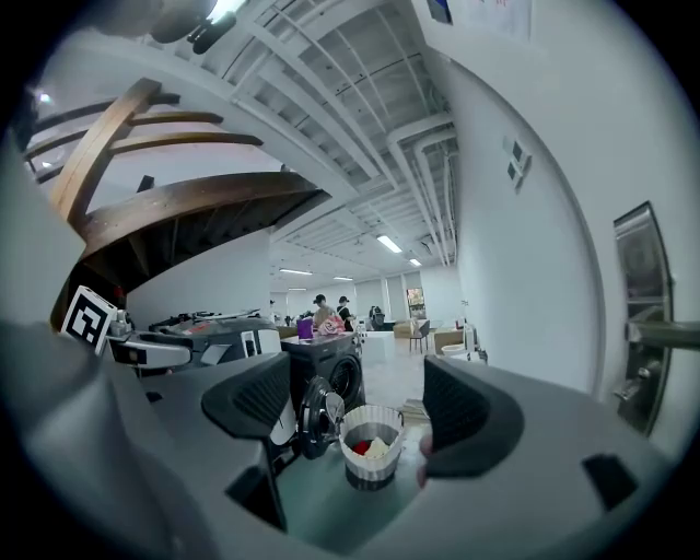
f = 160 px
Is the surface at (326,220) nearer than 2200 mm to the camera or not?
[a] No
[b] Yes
a
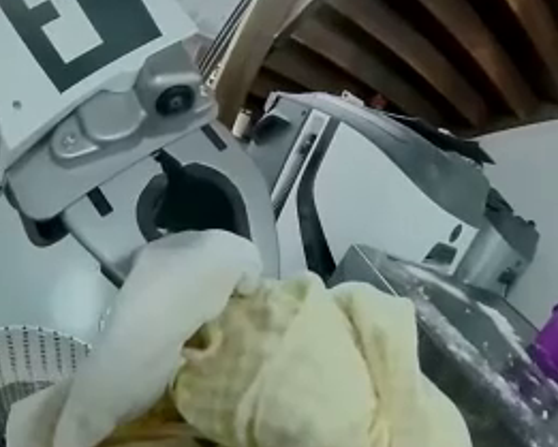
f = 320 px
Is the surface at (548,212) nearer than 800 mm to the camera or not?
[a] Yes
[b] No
b
